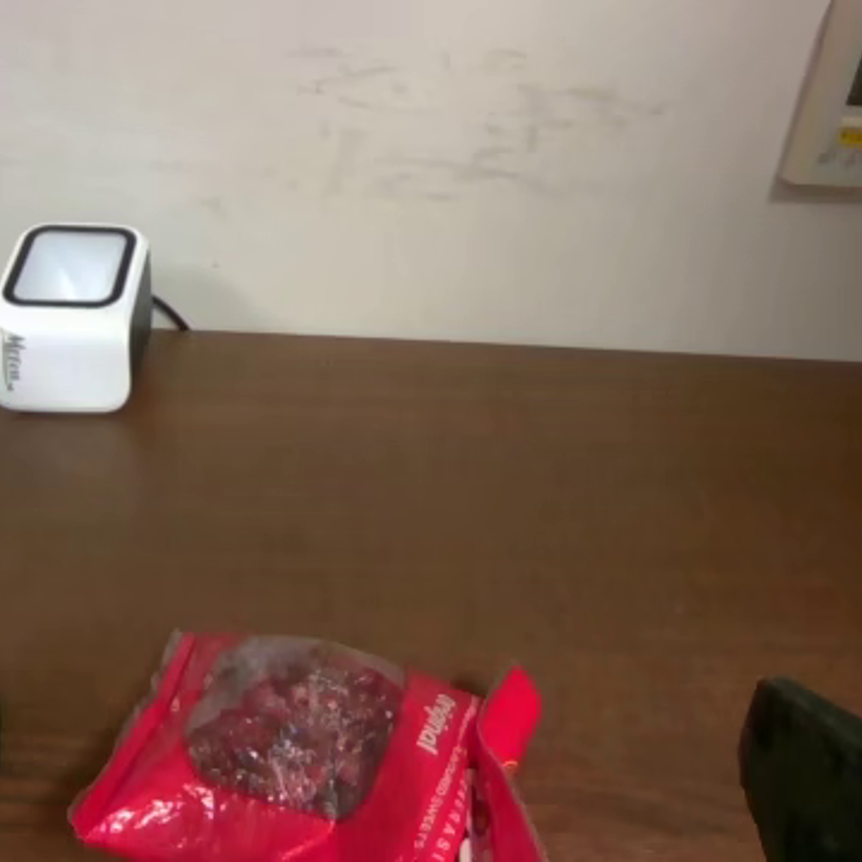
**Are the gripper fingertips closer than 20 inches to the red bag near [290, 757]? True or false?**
true

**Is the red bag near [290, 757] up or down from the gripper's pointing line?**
down

